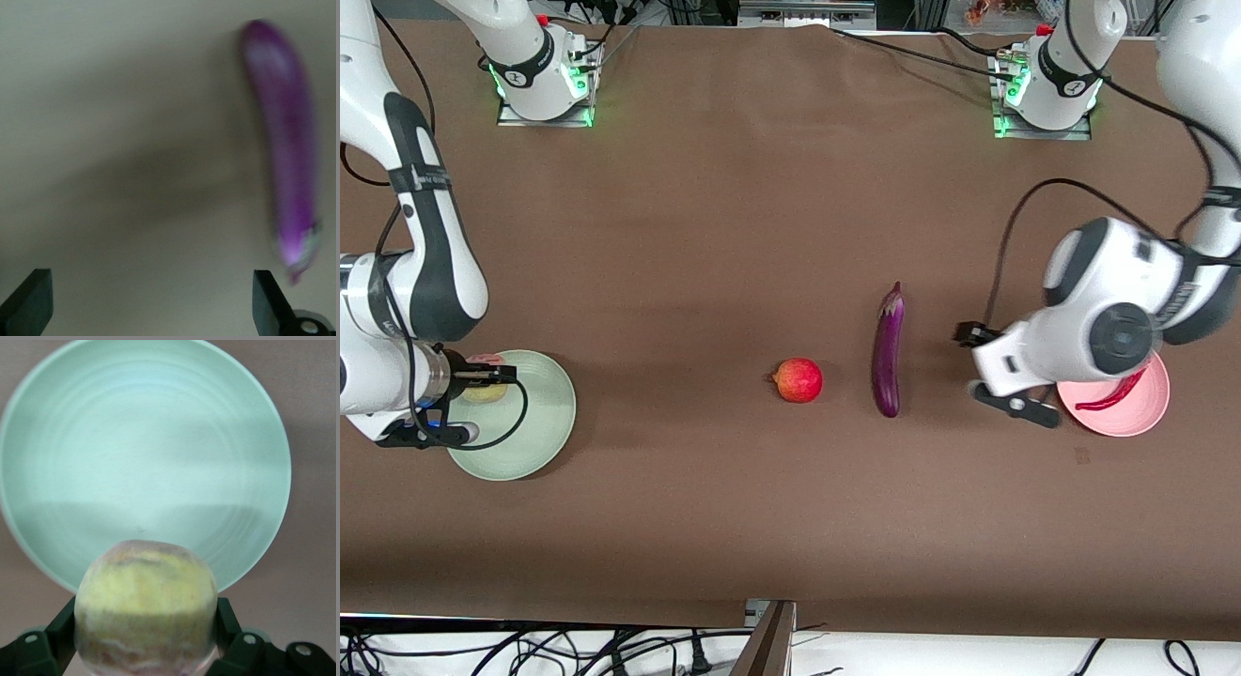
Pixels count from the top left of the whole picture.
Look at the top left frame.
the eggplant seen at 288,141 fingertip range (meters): 0.158
